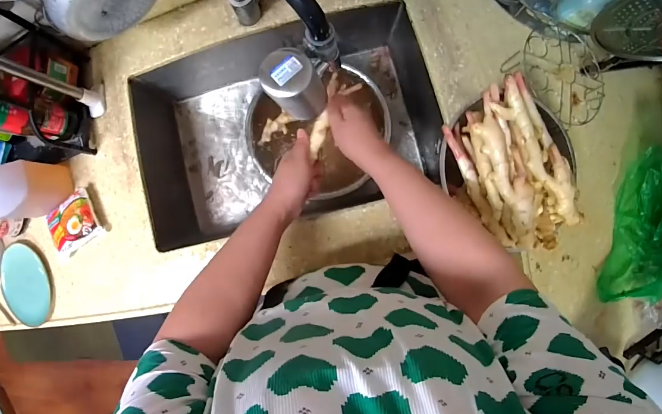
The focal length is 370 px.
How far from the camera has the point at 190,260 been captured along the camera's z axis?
2.015 feet

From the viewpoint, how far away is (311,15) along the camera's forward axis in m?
0.316

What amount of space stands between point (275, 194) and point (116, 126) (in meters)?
0.387

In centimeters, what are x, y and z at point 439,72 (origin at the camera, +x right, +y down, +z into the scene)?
(19.3, -23.5, 60.0)

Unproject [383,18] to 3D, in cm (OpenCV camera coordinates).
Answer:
(11.4, -39.5, 69.8)

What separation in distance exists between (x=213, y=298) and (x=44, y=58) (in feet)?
1.763

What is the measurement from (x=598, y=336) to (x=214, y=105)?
117.1cm

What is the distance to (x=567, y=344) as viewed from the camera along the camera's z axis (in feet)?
0.783

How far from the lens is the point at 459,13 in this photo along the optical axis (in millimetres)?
598

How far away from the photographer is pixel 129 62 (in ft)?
2.000

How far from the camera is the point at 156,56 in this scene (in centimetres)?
60.9

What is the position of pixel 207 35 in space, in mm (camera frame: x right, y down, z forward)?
(-227, -318, 604)

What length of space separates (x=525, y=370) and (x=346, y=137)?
0.377 meters

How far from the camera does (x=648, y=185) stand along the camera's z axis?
57.4 centimetres

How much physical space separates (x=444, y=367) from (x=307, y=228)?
15.62 inches

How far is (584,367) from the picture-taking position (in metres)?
0.204

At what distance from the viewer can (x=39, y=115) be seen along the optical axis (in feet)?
1.509

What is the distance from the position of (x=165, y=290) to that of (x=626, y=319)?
96.9cm
